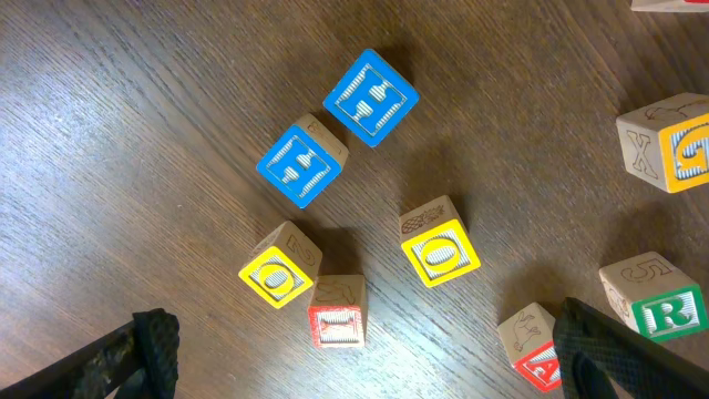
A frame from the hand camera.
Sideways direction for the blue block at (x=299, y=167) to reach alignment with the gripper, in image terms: right.
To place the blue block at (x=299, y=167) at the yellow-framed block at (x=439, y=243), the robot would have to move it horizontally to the right in the image.
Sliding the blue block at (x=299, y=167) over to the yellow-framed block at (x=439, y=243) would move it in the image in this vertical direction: down.
